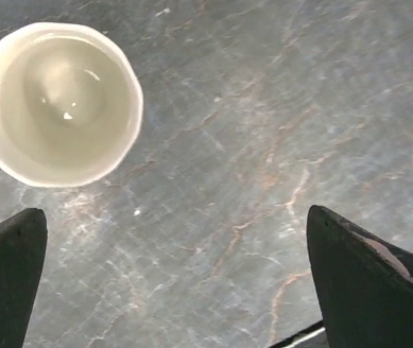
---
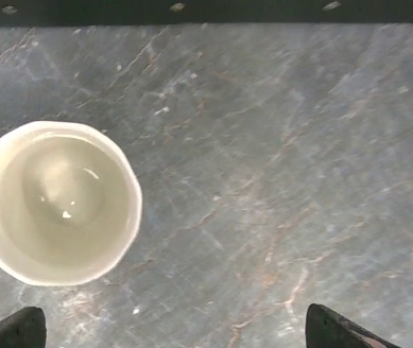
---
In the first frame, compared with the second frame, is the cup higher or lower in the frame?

Higher.

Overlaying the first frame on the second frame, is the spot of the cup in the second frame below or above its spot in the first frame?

Below.

